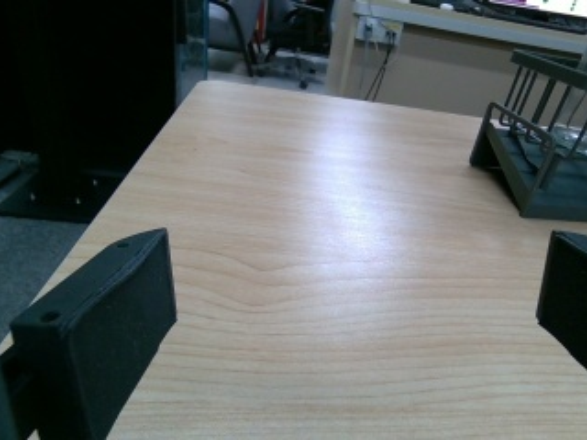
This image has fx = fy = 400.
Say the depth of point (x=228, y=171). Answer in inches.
Roughly 11 inches.
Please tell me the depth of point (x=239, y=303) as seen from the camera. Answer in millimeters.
Point (x=239, y=303) sits about 182 millimeters away.
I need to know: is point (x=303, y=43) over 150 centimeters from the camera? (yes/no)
yes
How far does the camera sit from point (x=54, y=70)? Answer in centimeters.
It's about 117 centimeters away.
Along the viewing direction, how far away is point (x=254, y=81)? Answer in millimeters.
It's about 3025 millimeters away.
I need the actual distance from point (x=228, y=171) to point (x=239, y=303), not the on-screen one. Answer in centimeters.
About 13 centimeters apart.
